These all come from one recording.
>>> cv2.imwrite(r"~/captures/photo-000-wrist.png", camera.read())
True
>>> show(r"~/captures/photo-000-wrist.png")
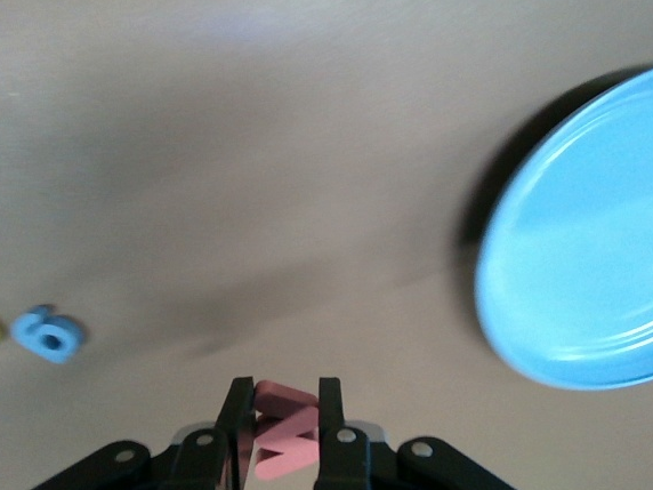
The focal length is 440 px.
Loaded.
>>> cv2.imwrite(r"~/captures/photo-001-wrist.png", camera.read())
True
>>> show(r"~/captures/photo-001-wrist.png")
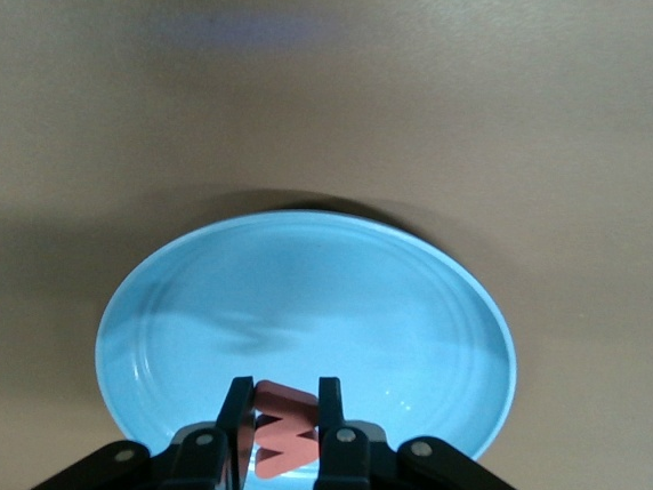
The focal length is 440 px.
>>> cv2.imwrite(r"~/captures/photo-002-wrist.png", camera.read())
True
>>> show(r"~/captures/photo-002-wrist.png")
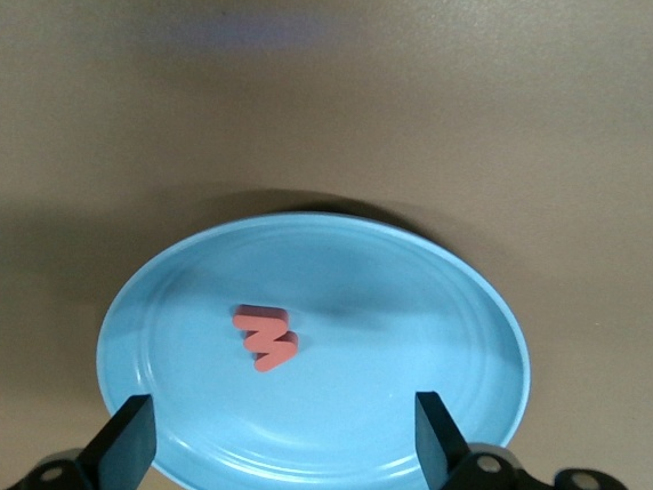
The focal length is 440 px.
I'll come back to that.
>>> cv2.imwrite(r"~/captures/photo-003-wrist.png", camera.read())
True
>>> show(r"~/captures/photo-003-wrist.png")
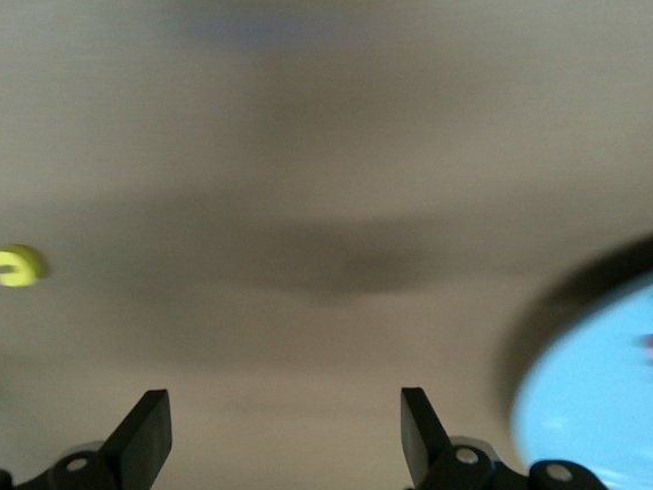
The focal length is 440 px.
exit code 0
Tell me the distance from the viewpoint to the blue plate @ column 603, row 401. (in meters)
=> Around 0.231 meters.
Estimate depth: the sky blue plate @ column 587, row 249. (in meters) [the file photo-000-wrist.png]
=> Roughly 0.258 meters.
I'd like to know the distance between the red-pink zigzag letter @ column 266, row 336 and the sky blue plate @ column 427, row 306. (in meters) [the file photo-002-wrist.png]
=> Close to 0.074 meters.
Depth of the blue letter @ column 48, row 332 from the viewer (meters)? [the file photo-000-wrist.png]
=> Roughly 0.236 meters from the viewpoint.
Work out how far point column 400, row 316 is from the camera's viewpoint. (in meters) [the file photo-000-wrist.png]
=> Roughly 0.271 meters from the viewpoint.
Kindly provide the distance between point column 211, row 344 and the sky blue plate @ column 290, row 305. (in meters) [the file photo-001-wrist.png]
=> The distance is about 0.048 meters.
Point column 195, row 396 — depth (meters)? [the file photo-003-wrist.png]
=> Roughly 0.292 meters from the viewpoint.
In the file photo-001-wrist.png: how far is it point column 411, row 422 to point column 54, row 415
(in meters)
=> About 0.207 meters.
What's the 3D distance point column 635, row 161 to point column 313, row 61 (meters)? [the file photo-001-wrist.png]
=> 0.134 meters
